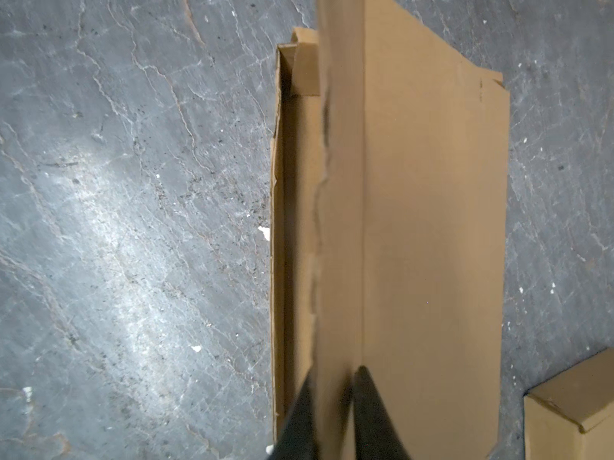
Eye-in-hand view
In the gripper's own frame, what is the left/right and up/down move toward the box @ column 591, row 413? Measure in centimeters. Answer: Go 25.6cm right and 18.2cm down.
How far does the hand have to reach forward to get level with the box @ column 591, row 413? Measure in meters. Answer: Approximately 0.090m.
